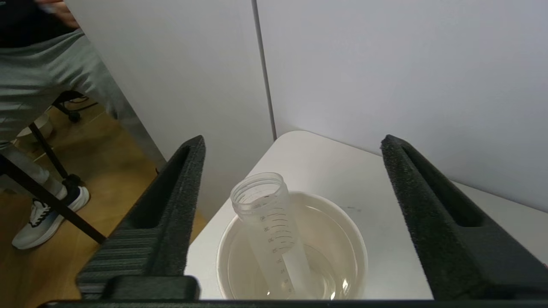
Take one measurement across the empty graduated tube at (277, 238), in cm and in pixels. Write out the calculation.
Actual span ≈ 3.4 cm
Edge pixels: (251, 247), (298, 231)
Apparent span = √((298 - 251)² + (247 - 231)²) = 50 px
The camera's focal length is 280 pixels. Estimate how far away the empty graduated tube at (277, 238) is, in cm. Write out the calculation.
Depth = focal length · actual span / apparent span = 280 · 3.4 / 50 = 19.0 cm
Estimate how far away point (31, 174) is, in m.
1.097
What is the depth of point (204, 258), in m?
0.274
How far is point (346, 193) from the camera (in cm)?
30.8
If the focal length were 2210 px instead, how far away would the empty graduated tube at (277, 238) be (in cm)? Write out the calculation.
Depth = focal length · actual span / apparent span = 2210 · 3.4 / 50 = 150.3 cm
